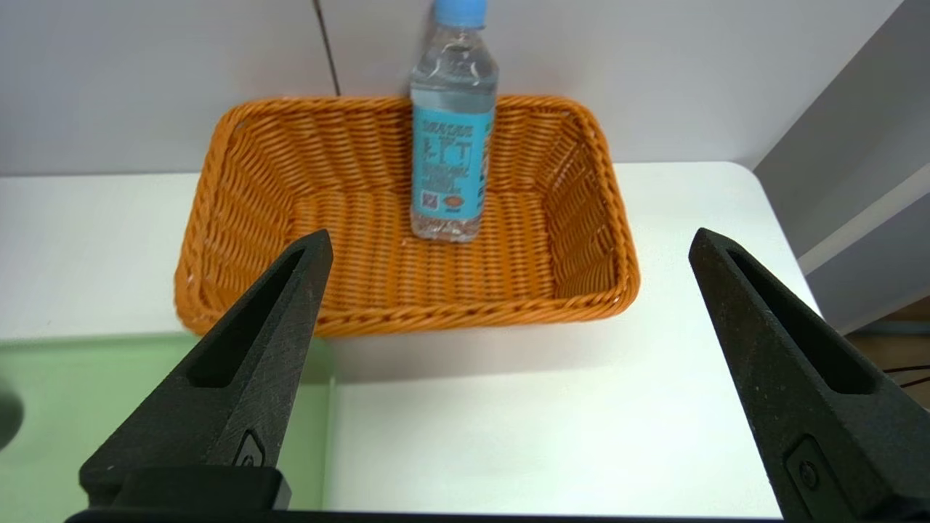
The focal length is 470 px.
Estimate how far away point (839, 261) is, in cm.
56.0
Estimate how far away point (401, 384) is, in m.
0.351
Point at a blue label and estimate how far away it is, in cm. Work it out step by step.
Location: (450, 133)
Edge pixels: (413, 161), (487, 166)
Size in pixels = √((487 - 413)² + (166 - 161)²) = 74 px
Physical size ≈ 5.3 cm
Depth = focal length · physical size / size in pixels = 470 · 5.3 / 74 = 33.7 cm
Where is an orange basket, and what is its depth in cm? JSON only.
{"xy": [308, 157], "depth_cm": 39.7}
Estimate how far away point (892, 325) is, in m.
1.241
